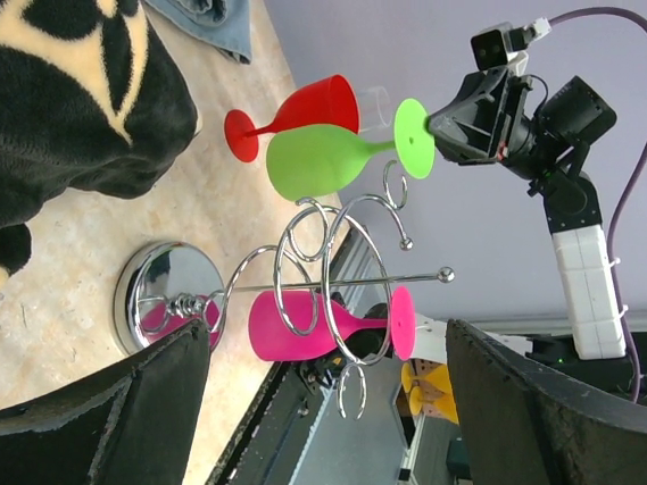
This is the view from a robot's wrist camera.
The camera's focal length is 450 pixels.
1. What is the remaining forward travel for the fingers to reach the black blanket @ (x=73, y=99)?
The black blanket @ (x=73, y=99) is 0.132 m ahead.
2. Determine if the black blanket @ (x=73, y=99) is positioned left of the end effector. Write 1 for yes and 0 for no.
1
3. How deep is the red plastic goblet @ (x=325, y=101) relative to the fingertips, in the gripper's pointing direction?
Looks like 0.421 m.
4. L/R offset to the red plastic goblet @ (x=325, y=101) from the tips?
That's 0.005 m left.
